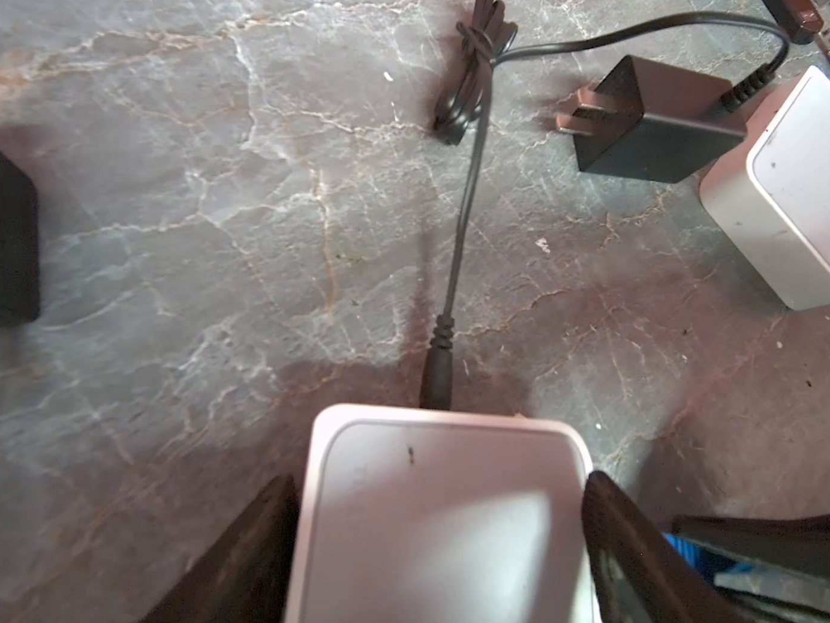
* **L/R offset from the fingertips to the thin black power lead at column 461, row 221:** 0.009 meters right
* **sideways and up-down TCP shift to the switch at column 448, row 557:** 0.002 meters right, 0.004 meters down
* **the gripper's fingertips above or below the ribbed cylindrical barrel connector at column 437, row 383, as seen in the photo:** below
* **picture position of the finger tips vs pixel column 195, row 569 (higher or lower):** higher
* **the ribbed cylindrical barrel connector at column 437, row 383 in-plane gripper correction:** 0.000 meters right, 0.007 meters up
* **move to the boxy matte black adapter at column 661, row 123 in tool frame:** 0.076 meters right, 0.067 meters up, 0.079 meters forward
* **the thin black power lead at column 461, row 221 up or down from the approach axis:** up
